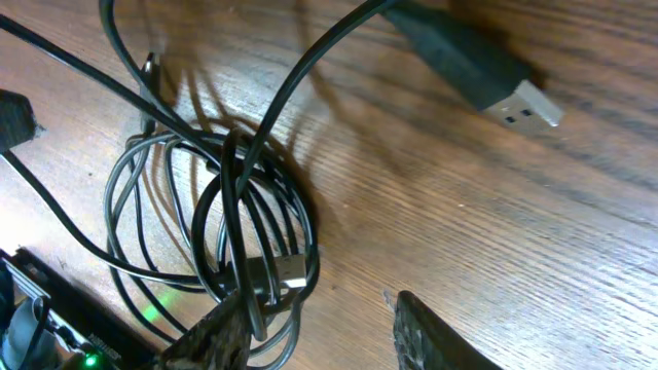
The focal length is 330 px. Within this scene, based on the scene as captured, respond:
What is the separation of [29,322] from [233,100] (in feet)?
1.350

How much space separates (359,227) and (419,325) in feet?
0.205

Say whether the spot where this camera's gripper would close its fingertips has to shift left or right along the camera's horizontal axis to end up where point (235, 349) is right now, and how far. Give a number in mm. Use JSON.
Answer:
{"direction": "left", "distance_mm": 21}

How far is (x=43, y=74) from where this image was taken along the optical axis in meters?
0.200

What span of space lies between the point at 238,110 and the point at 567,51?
4.29 inches

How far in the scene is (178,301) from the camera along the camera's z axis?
25.3 cm

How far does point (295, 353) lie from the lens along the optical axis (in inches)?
7.87

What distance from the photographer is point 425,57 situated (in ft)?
0.299

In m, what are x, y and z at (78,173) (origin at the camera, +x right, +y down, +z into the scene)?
(-0.178, -0.008, 0.238)

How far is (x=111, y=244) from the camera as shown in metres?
0.249

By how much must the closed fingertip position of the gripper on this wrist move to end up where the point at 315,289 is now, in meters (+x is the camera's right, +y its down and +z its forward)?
(-0.005, 0.017, 0.068)

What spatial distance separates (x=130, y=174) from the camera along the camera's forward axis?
201 mm

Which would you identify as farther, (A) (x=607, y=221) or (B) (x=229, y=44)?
(B) (x=229, y=44)

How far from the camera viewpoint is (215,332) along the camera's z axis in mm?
66

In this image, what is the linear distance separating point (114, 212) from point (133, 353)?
20.6cm

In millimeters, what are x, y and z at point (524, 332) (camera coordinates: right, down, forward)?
(70, 52, 116)

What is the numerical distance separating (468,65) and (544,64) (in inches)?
0.69

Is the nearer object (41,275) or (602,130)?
(602,130)

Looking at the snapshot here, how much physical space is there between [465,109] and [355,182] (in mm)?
46

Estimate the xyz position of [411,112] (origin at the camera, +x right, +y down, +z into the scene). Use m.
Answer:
(0.026, -0.022, 0.101)

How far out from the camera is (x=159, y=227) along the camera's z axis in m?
0.213

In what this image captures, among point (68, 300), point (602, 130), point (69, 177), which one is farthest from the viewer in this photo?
point (68, 300)

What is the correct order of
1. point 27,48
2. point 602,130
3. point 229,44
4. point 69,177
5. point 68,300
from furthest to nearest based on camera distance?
point 68,300
point 69,177
point 27,48
point 229,44
point 602,130

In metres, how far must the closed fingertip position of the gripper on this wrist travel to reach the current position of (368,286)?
0.053

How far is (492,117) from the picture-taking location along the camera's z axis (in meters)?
0.091

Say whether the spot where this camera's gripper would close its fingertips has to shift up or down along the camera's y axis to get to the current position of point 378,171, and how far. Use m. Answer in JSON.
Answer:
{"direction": "up", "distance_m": 0.039}

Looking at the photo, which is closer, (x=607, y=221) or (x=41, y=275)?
(x=607, y=221)
